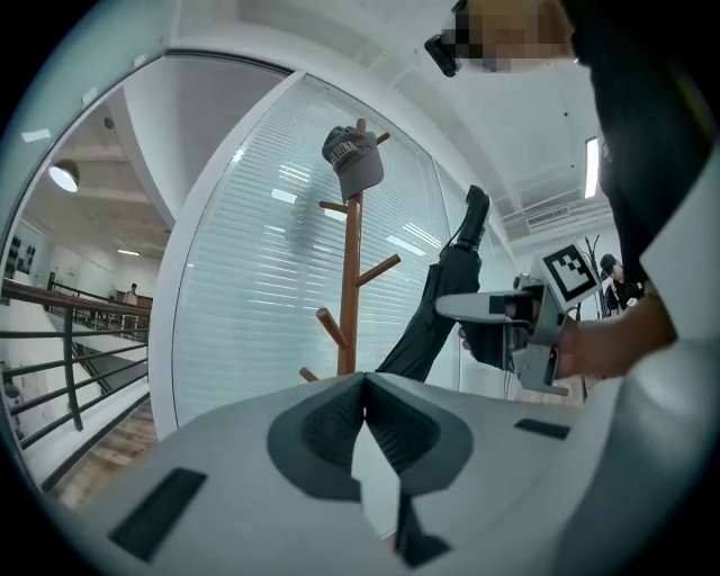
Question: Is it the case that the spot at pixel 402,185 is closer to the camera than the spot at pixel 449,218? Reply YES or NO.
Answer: YES

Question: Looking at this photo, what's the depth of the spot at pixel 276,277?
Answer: 37.0 cm

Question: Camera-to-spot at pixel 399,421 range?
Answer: 7.2 cm

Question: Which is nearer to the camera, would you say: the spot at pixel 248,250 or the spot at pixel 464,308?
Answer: the spot at pixel 464,308

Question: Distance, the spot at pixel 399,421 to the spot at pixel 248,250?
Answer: 41.5 cm

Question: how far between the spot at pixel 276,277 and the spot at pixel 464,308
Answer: 37.4 cm

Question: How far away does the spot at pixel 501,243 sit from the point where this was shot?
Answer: 194.6 cm

